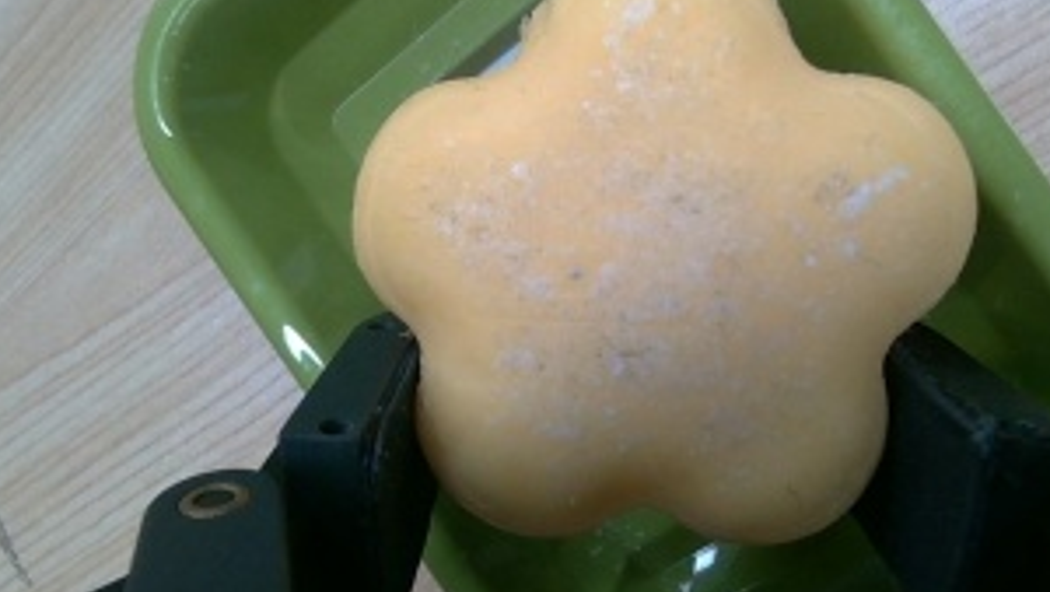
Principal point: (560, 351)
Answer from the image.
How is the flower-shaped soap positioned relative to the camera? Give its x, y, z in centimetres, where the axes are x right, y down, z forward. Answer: (1.0, -1.3, 7.1)
